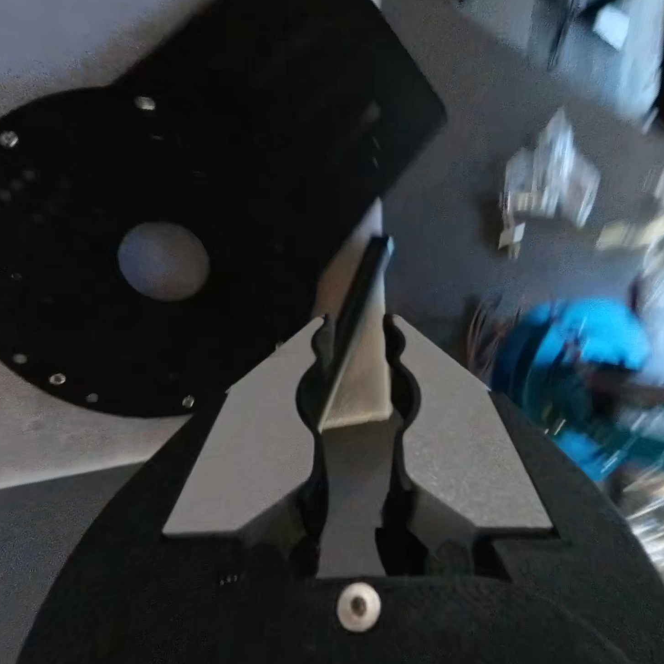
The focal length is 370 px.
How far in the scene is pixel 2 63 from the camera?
18.0 centimetres

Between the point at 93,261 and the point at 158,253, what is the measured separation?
0.028 meters

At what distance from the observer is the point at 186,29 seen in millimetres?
199

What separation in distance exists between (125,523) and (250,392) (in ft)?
0.126

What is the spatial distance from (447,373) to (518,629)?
0.202 ft

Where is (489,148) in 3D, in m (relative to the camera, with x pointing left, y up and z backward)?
(-0.123, 0.140, -0.280)

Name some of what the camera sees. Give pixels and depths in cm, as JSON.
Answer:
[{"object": "black bar", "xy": [365, 288], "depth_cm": 22.6}]

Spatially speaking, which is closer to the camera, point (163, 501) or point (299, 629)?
point (299, 629)

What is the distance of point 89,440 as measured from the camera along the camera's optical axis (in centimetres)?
19.5

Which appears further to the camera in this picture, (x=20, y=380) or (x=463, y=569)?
(x=20, y=380)

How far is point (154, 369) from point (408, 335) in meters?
0.140

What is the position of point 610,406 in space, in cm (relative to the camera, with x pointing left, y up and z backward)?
(-15.8, -4.3, -19.2)

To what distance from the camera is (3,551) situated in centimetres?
18.5

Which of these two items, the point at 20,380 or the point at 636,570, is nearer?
the point at 636,570

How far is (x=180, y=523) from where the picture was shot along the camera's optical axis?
66 millimetres

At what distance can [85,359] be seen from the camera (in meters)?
0.185

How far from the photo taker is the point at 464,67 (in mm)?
269

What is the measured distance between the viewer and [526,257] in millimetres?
297
